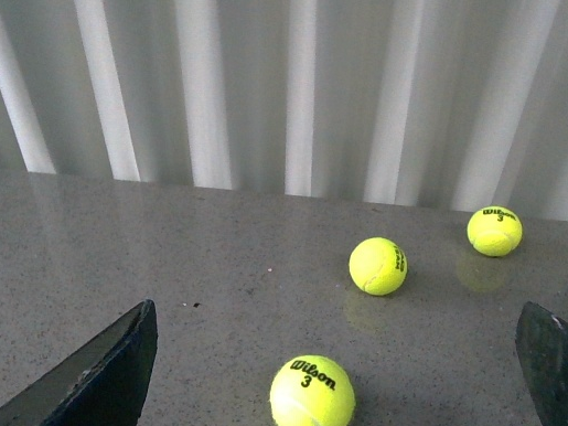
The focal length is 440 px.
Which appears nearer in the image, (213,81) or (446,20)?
(446,20)

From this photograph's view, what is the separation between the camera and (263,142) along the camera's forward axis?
696 mm

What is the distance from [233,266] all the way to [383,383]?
0.776ft

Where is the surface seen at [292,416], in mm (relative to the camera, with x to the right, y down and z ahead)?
(7, 151, 322)

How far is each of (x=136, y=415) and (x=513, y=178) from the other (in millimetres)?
701

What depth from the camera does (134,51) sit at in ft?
2.13

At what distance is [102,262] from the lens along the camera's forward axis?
1.809 ft

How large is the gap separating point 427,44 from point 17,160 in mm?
710

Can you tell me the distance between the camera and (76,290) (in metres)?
0.50

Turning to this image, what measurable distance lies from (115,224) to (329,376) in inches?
16.54

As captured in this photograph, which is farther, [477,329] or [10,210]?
[10,210]

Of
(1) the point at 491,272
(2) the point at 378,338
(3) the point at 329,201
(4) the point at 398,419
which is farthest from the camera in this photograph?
(3) the point at 329,201

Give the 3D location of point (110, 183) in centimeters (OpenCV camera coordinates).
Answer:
(-29.1, -4.9, 74.5)

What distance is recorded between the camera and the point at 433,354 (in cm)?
43.4

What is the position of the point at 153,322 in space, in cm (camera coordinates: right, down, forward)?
(-2.9, 2.5, 9.9)

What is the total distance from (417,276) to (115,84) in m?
0.51

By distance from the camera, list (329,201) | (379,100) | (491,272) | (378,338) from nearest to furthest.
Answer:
(378,338)
(491,272)
(379,100)
(329,201)

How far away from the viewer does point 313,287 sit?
0.52m

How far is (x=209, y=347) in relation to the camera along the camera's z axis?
43.3 centimetres

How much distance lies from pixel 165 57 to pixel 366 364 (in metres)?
0.51

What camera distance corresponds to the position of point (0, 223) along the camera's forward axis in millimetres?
621

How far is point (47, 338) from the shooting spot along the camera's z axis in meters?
0.44

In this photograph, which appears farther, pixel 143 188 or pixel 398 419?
pixel 143 188
